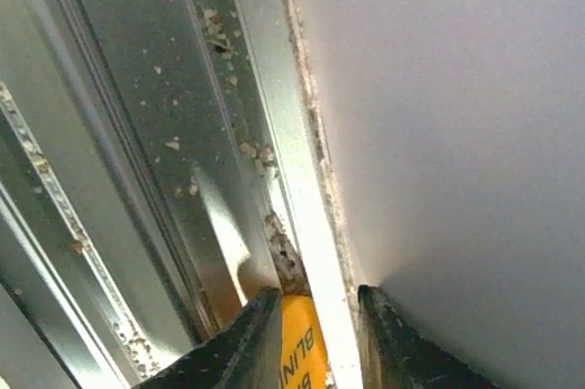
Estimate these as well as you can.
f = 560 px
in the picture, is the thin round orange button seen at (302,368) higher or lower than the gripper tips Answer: lower
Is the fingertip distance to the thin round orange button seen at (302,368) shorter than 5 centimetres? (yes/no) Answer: yes
